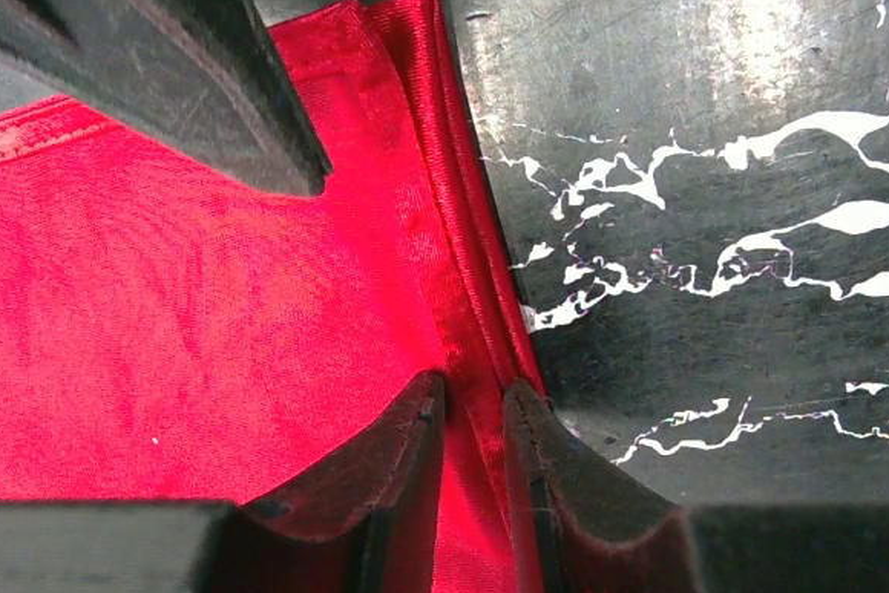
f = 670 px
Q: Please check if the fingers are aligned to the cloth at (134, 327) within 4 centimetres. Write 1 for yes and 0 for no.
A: 0
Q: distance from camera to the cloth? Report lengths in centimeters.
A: 16.2 centimetres
